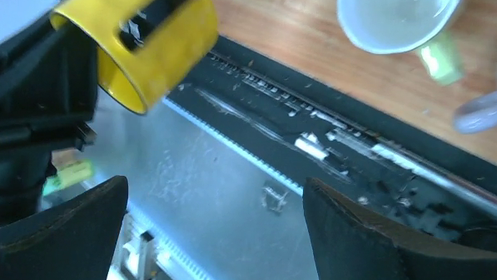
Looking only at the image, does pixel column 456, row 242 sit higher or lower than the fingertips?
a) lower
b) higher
a)
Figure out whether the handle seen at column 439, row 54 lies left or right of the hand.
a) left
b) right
b)
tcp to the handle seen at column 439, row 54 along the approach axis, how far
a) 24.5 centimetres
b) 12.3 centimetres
b)
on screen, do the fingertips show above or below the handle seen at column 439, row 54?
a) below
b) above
a)
